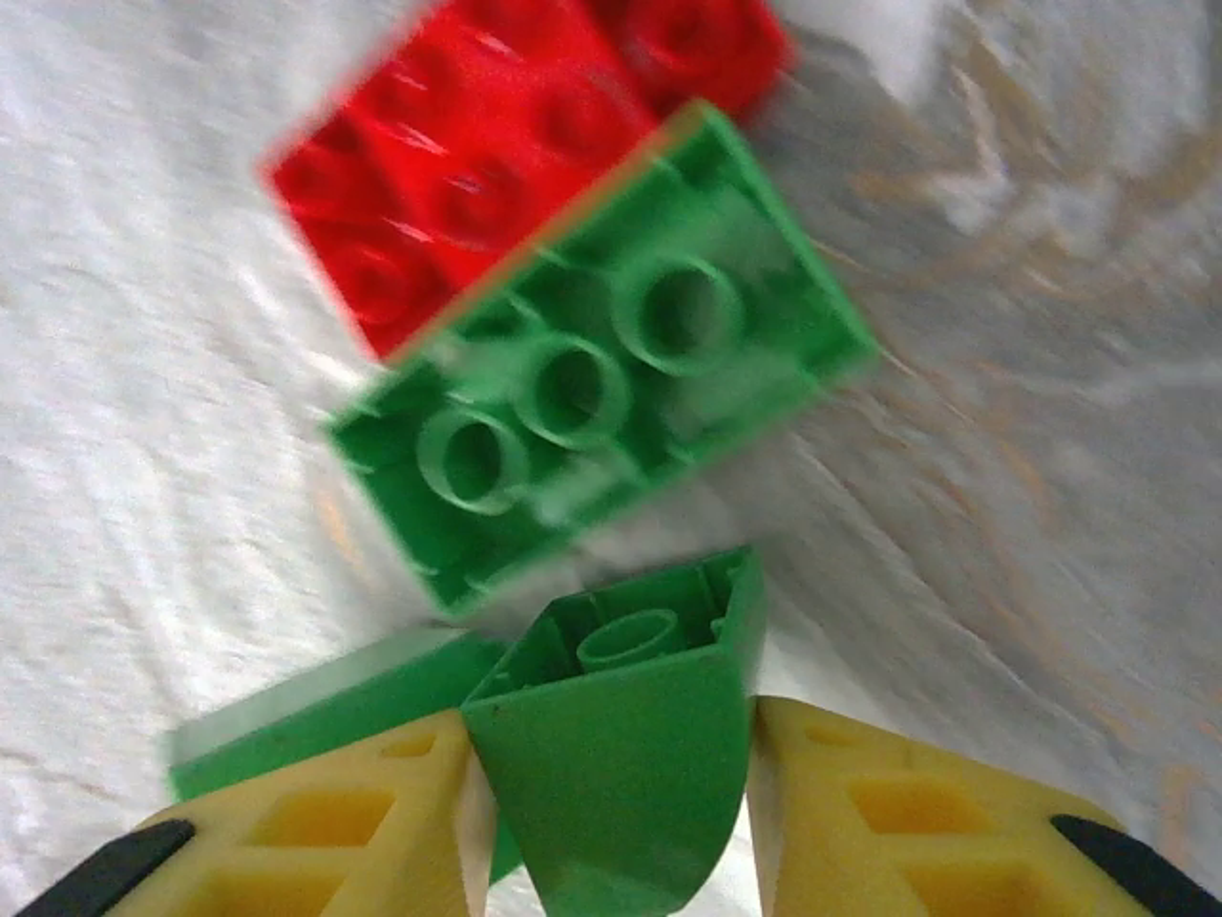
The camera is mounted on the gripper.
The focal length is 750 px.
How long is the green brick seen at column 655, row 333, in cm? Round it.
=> 6
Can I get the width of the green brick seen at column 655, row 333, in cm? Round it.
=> 3
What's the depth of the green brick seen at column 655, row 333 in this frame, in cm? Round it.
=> 9
